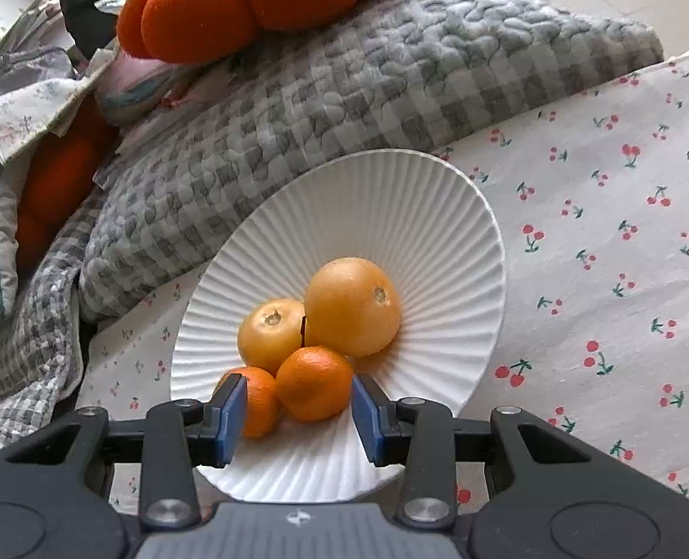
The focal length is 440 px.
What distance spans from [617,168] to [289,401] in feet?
0.746

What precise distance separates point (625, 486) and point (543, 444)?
2.4 centimetres

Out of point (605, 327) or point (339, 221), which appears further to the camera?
point (339, 221)

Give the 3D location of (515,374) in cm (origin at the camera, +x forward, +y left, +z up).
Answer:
(19.6, -8.3, -4.5)

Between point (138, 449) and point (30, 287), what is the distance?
0.513 metres

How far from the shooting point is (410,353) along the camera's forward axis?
0.683 feet

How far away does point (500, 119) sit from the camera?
0.905 feet

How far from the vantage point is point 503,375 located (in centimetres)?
19.9

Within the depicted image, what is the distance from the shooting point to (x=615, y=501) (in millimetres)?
54

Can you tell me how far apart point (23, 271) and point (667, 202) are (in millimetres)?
718

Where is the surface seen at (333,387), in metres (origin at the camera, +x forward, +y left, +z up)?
(0.199, 0.004, -0.050)

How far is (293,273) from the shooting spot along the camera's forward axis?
28.5cm

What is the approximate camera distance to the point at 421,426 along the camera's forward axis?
0.288 feet

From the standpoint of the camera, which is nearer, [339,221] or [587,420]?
[587,420]

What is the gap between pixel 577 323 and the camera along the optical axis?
0.628 ft

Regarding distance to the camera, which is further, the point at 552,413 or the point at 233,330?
the point at 233,330

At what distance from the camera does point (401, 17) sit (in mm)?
304
